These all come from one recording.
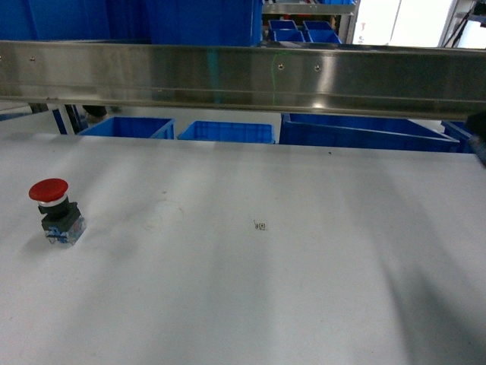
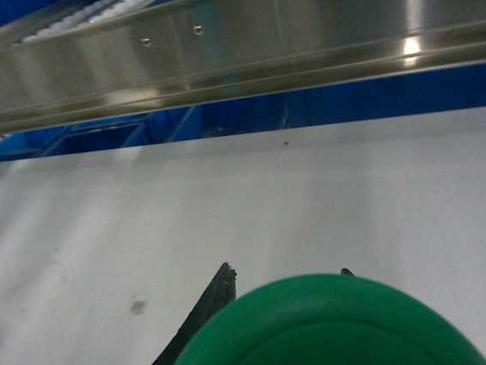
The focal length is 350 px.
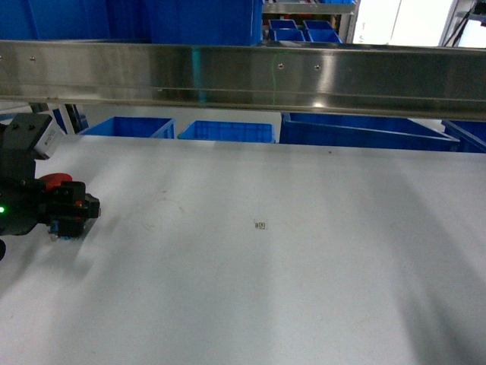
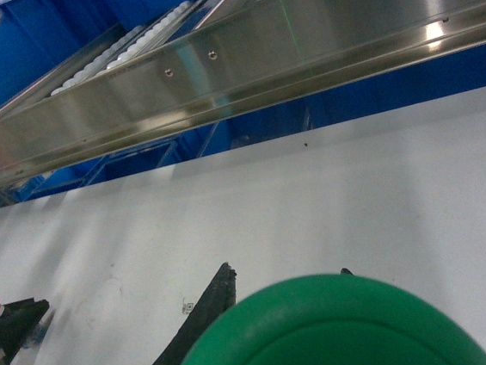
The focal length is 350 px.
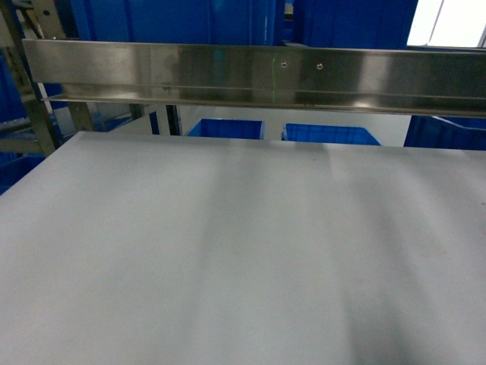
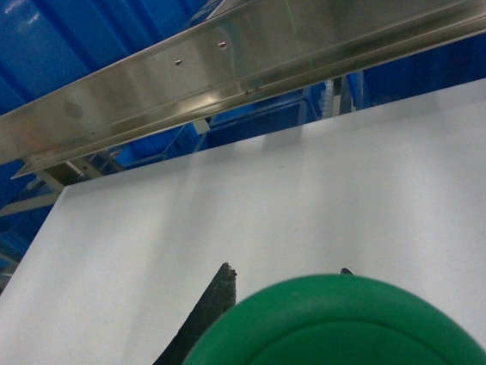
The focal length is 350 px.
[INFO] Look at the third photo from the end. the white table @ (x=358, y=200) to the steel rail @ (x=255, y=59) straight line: 17.5cm.
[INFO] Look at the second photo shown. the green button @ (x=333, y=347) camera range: 5.9cm.
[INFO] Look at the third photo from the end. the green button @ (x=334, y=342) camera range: 6.1cm.
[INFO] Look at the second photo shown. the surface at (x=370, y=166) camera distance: 34.8cm.
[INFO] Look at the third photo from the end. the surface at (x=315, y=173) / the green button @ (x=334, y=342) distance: 34.3cm.
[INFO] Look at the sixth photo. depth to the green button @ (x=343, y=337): 5.9cm.
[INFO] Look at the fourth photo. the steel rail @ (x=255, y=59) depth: 34.5cm.
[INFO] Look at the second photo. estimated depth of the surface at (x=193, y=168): 43.8cm.
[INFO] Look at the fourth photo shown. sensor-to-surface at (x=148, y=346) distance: 35.5cm.
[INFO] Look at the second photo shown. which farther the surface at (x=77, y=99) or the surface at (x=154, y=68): The surface at (x=77, y=99).
